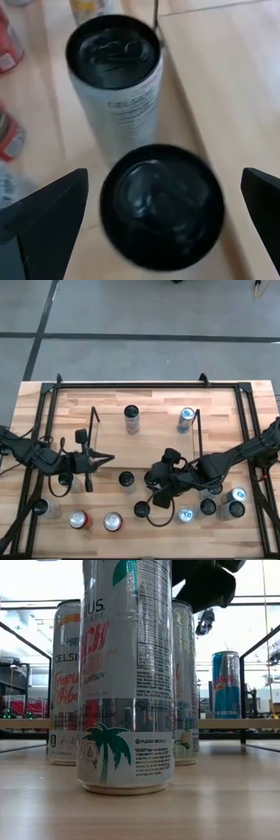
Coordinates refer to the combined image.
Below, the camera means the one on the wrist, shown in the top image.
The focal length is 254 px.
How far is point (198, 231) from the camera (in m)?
0.103
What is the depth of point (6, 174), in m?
0.138
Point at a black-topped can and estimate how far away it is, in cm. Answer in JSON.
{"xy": [163, 204], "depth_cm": 10.8}
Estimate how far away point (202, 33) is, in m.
0.295
